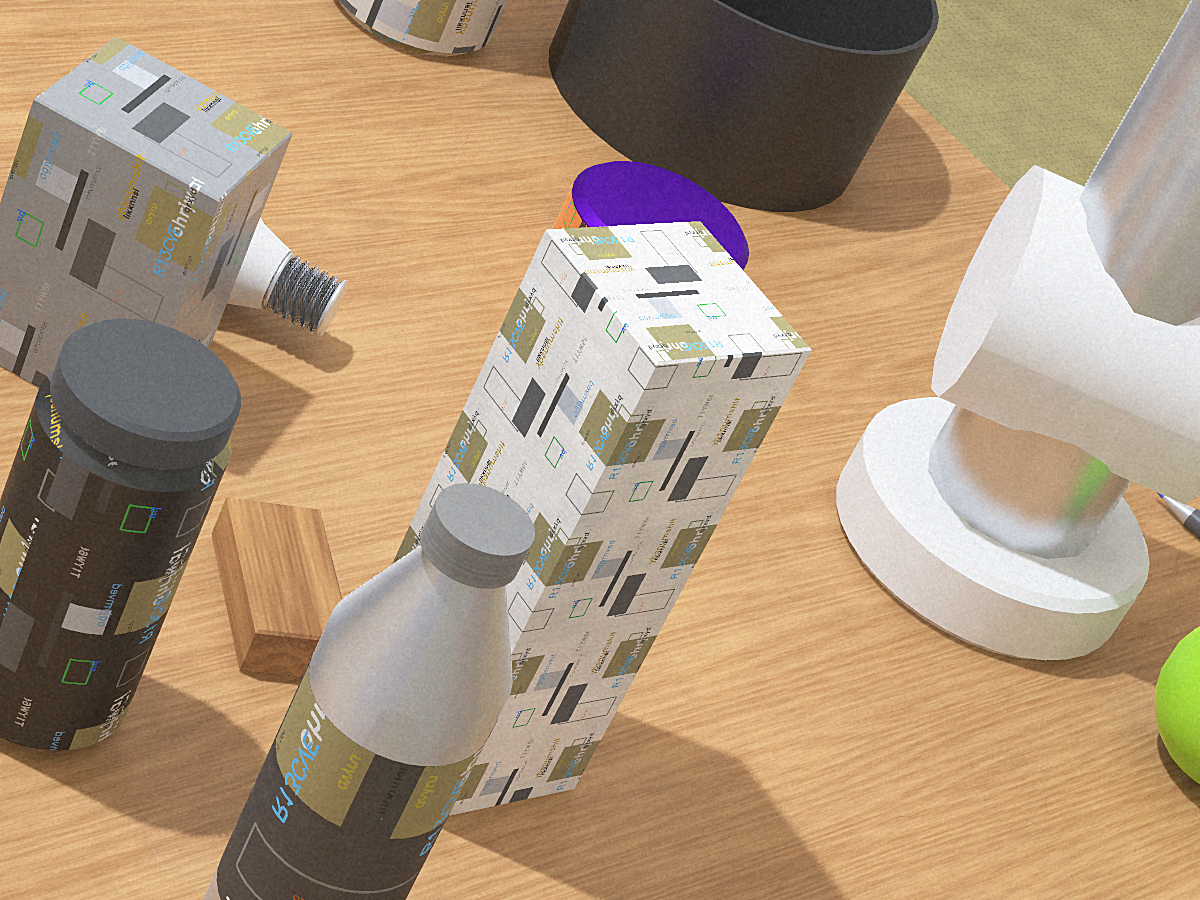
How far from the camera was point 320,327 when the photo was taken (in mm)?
1137

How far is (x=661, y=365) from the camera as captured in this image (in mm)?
863

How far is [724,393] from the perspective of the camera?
89.3cm

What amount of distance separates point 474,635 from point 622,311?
0.385 feet

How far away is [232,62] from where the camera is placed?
4.282 ft

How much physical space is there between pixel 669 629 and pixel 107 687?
0.265 meters

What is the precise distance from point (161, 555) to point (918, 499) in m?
0.396

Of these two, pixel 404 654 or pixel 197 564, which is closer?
pixel 404 654

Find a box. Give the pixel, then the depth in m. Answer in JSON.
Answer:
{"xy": [127, 205], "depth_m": 1.022}

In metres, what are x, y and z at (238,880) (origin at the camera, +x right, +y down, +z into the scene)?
(-0.111, 0.132, 0.882)

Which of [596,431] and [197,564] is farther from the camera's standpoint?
[197,564]

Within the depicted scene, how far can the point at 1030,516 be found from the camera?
116.7 centimetres

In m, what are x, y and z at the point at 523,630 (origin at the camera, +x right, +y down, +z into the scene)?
(-0.025, 0.058, 0.924)

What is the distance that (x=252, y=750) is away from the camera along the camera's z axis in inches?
38.17

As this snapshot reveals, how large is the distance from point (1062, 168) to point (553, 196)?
2.374 meters

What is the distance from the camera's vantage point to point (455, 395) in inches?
46.16

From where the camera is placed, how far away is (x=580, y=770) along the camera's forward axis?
1009 millimetres
